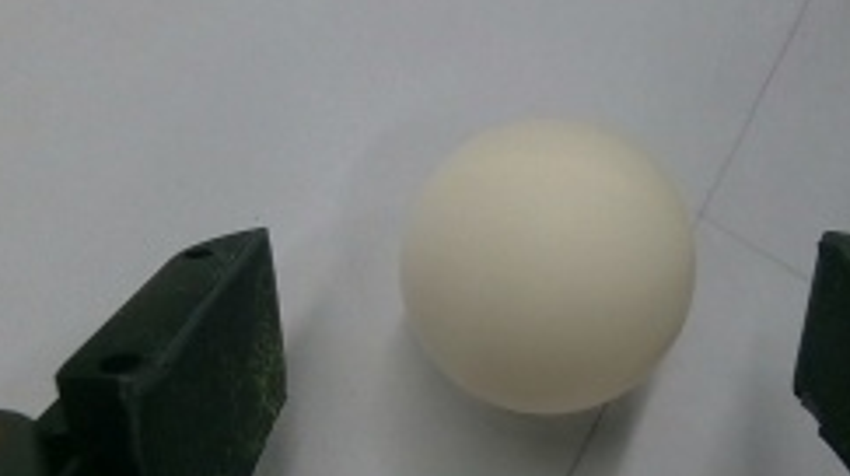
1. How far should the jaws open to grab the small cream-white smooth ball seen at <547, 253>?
The real-world width of the small cream-white smooth ball seen at <547, 253> is close to 3.8 centimeters.
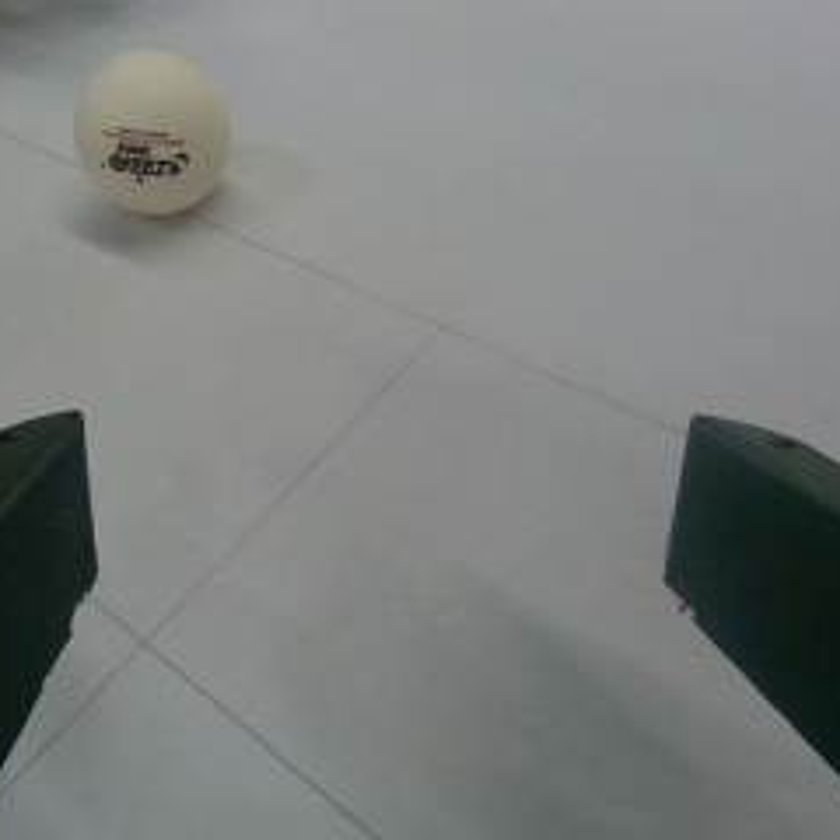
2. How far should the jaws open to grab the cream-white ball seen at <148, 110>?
The real-world width of the cream-white ball seen at <148, 110> is close to 3.8 centimeters.
